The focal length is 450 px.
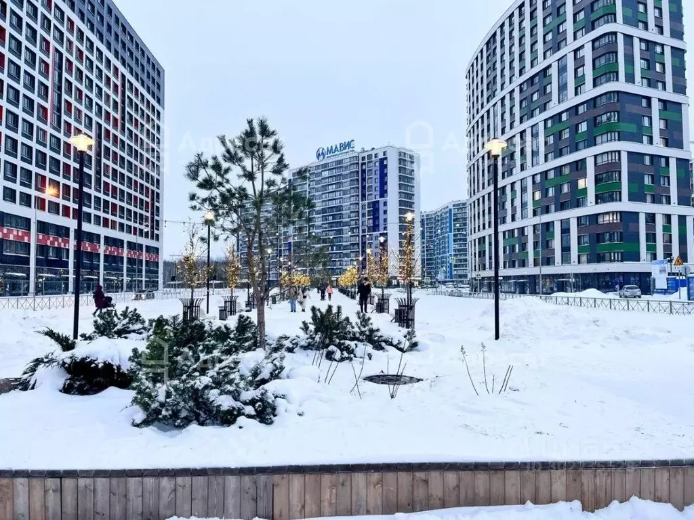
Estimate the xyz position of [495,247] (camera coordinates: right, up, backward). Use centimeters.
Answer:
(508, 43, -1534)

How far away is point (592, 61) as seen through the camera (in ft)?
185

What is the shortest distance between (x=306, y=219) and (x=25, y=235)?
158 feet

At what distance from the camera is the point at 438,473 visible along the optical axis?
4223 millimetres

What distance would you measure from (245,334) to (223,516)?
17.3 feet

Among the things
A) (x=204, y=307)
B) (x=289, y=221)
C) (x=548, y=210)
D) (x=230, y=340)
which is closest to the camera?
(x=230, y=340)

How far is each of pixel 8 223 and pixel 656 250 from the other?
71522 millimetres

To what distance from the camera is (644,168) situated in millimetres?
54375

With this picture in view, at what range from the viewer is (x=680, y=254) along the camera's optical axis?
55344mm

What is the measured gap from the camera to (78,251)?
1196cm

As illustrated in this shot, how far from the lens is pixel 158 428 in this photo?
5.34 metres

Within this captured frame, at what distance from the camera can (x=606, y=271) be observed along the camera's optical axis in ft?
174

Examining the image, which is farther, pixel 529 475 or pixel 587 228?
pixel 587 228

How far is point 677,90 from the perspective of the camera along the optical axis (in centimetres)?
5744

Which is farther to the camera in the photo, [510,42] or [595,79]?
[510,42]

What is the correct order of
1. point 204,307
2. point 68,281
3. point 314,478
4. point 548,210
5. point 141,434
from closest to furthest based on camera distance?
1. point 314,478
2. point 141,434
3. point 204,307
4. point 68,281
5. point 548,210

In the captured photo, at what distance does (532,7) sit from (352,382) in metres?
74.3

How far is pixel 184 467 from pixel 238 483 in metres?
0.51

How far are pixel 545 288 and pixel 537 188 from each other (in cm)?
1451

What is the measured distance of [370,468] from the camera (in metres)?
4.17

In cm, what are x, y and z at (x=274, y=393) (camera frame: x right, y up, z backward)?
(-99, -182, -614)

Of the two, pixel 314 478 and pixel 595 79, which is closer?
pixel 314 478

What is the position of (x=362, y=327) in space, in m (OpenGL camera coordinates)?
(0.41, -1.81, -12.04)
